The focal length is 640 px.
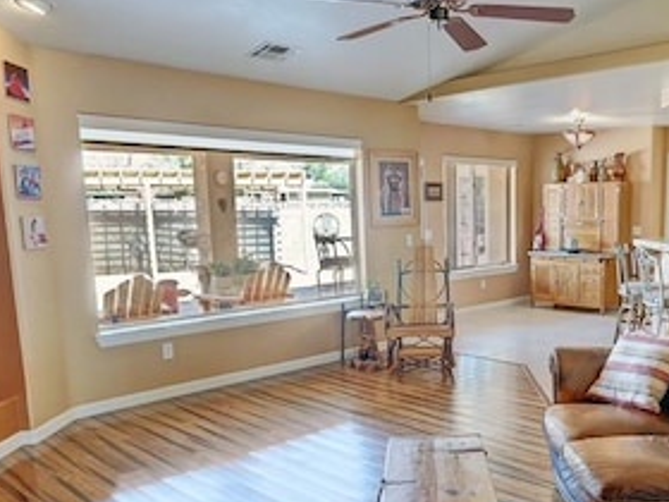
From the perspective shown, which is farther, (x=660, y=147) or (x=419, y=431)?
(x=660, y=147)

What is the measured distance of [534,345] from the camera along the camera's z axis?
21.3ft

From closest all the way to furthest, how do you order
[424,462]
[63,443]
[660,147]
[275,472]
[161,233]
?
[424,462] → [275,472] → [63,443] → [161,233] → [660,147]

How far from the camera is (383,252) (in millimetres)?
6712

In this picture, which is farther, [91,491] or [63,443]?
[63,443]

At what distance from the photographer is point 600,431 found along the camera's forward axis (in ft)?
8.48

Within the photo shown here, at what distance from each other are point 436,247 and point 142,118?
374 cm

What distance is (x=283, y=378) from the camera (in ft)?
19.3

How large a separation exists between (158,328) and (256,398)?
3.04 ft

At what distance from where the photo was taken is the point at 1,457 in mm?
4329

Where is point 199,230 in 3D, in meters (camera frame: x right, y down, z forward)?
(-1.09, -0.15, 6.04)

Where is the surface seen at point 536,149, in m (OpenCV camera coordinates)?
(3.09, -1.54, 9.51)

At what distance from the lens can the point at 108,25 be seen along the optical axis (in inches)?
183

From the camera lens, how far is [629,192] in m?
8.25

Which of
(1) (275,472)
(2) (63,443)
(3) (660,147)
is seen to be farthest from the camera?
(3) (660,147)

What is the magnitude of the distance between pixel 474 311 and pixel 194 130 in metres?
4.70

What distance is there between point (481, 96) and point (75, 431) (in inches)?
178

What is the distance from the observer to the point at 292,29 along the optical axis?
16.1 feet

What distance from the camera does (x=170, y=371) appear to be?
5526mm

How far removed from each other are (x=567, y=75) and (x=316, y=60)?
216 cm

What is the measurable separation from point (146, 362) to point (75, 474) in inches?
58.9

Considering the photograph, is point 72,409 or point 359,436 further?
point 72,409

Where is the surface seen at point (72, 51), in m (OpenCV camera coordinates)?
(-1.68, -1.32, 5.03)
